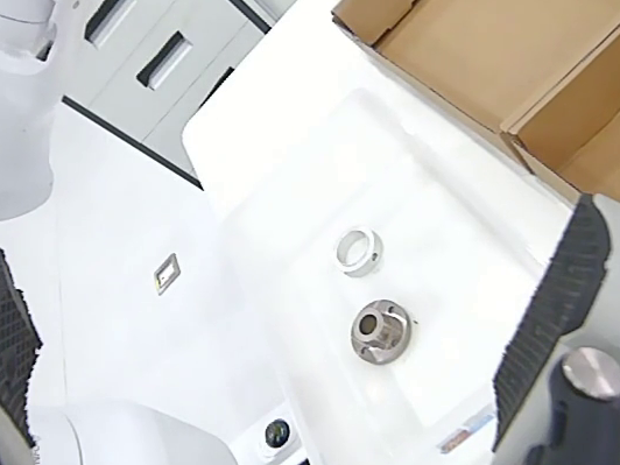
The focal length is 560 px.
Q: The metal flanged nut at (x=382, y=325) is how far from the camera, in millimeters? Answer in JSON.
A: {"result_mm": 463}
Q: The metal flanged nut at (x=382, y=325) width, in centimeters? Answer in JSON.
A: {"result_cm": 5.0}
